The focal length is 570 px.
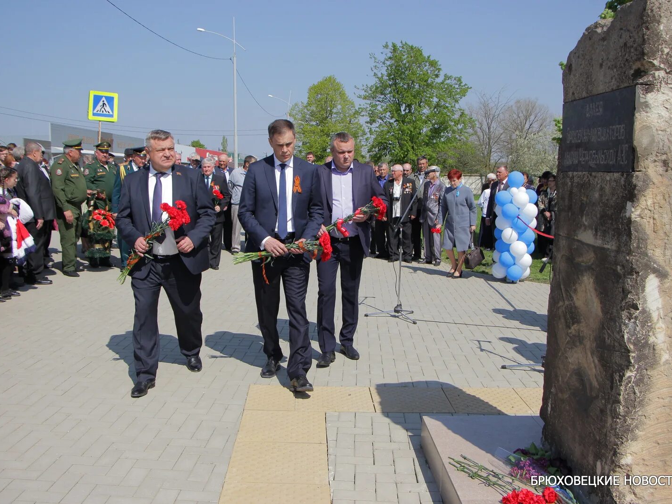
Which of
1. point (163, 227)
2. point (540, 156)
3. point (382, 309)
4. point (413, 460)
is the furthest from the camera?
point (540, 156)

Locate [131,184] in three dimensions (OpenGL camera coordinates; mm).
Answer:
(-1884, 623, -5173)

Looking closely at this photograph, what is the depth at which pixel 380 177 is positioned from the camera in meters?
14.1

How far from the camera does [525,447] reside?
3.70 m

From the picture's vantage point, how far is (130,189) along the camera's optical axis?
517 centimetres

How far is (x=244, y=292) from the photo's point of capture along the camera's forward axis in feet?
31.3

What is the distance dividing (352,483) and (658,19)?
3105 millimetres

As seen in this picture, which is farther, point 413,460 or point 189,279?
point 189,279

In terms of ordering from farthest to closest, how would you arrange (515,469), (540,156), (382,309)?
(540,156), (382,309), (515,469)

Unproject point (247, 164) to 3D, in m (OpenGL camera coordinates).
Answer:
(-2.23, 2.20, -14.23)

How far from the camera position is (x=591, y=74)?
316 centimetres

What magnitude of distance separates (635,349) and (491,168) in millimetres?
47740

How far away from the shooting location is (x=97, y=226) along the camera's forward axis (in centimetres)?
1089

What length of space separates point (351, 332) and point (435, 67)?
138 feet

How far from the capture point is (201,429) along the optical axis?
4395mm

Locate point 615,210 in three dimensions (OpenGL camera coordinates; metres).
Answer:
(1.39, 0.21, -2.87)

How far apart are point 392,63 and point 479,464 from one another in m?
43.5

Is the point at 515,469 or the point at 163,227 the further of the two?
the point at 163,227

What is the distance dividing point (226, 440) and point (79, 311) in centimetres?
468

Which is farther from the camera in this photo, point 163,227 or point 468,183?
point 468,183

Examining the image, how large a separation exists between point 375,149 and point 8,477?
42393 mm

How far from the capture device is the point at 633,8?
2.78m

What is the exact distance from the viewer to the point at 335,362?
6025mm
